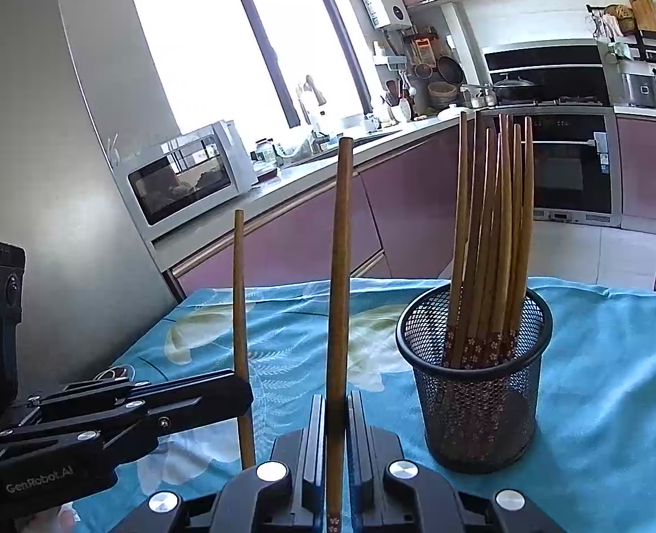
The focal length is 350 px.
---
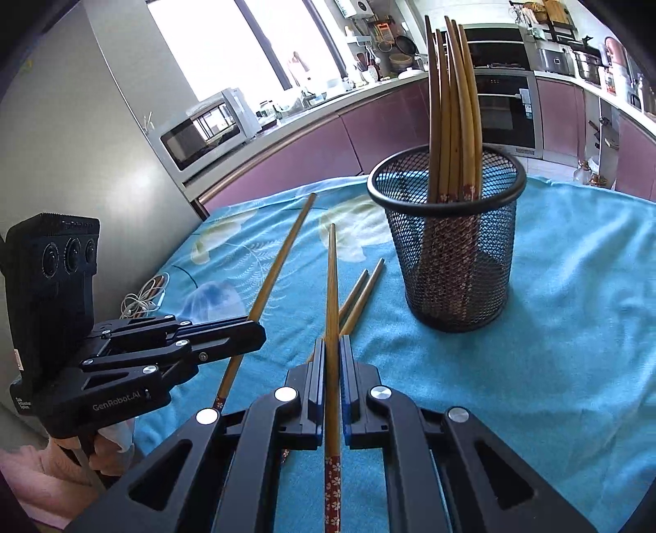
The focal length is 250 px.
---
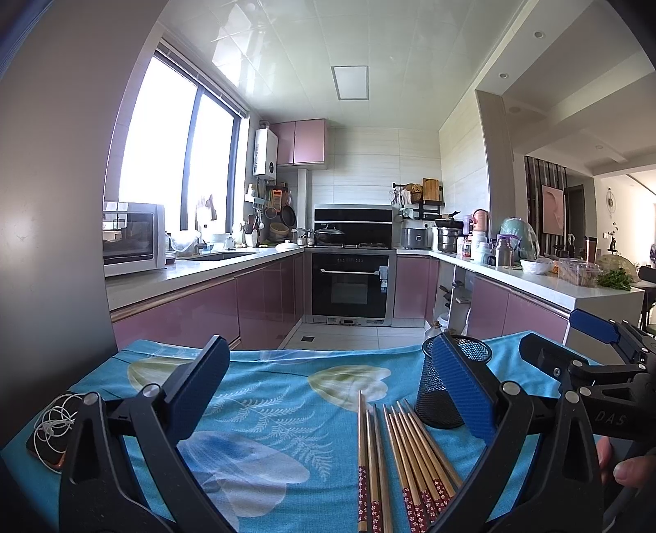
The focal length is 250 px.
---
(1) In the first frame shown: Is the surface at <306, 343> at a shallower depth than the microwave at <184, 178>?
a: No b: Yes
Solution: b: Yes
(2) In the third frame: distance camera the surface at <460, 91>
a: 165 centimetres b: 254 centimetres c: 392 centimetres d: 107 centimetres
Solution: a: 165 centimetres
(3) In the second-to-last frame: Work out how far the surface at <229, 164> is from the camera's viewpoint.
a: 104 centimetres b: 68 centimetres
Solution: b: 68 centimetres
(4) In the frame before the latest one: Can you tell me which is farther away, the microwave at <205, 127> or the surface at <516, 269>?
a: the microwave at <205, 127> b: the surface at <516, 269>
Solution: a: the microwave at <205, 127>
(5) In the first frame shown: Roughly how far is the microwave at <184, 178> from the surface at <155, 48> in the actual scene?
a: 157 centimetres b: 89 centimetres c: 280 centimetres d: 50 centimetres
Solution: b: 89 centimetres
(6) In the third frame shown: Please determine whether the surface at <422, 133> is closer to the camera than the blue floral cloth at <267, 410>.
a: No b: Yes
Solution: a: No
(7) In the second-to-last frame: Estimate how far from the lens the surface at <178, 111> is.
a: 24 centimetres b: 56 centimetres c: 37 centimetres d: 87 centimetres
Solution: d: 87 centimetres
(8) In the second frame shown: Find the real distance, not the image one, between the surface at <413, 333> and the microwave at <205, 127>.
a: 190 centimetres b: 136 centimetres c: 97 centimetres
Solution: c: 97 centimetres
